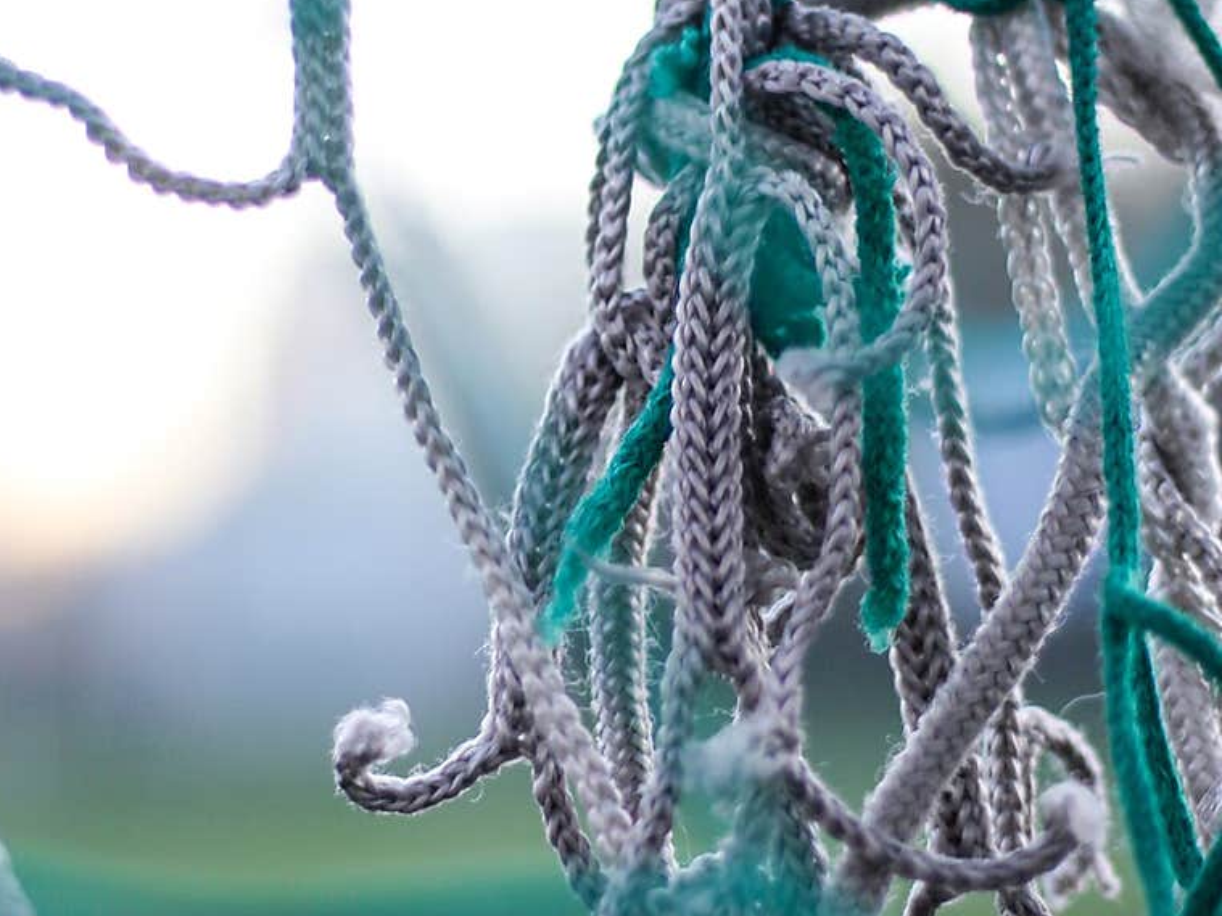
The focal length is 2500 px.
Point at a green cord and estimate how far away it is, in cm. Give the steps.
Location: (607, 506)
Endpoints: (544, 641), (670, 356)
Apparent span = √((670 - 544)² + (641 - 356)²) = 312 px
Physical span ≈ 3.4 cm
Depth = focal length · physical span / apparent span = 2500 · 3.4 / 312 = 27.2 cm
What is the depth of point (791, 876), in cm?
26.3
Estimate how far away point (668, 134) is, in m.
0.274
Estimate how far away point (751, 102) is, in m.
0.272
